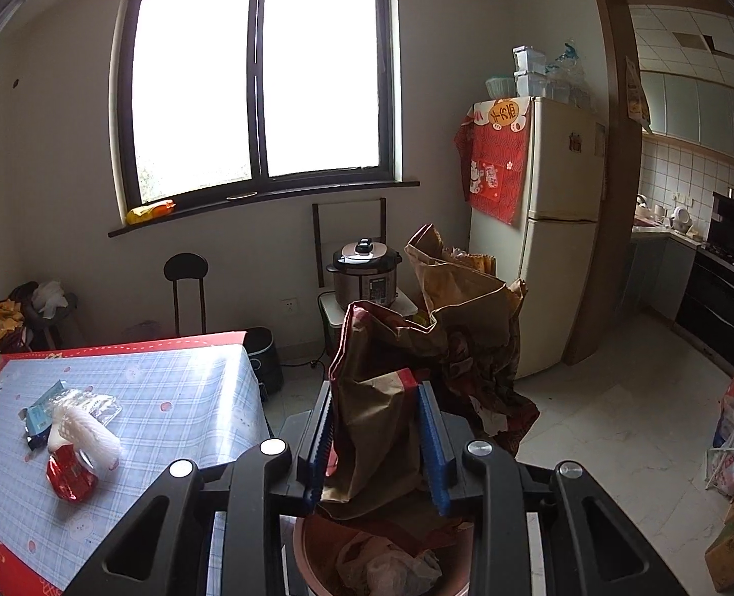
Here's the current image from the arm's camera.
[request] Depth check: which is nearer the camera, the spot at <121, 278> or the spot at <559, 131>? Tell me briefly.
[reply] That would be the spot at <559, 131>.
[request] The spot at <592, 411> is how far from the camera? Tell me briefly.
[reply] Around 1213 mm.
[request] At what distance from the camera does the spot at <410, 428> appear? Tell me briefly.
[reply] It's 104 mm away.
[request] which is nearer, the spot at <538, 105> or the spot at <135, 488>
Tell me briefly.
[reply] It looks like the spot at <135, 488> is nearer.
